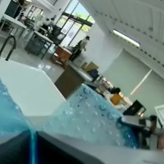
**Which of point column 66, row 52 or point column 87, row 138 is the shorter distance from the camera?
a. point column 66, row 52 b. point column 87, row 138**
b.

**How much larger is the depth of point column 40, row 42 than that of point column 14, row 20?
a. 78cm b. 45cm c. 136cm**
c.

**how far behind point column 88, row 98, depth-wise, is point column 125, row 80?
a. 563cm b. 278cm**
a.

**Work out how far point column 56, row 86 is from the camera's viewpoint.
a. 228cm b. 2052cm c. 474cm d. 986cm**
a.

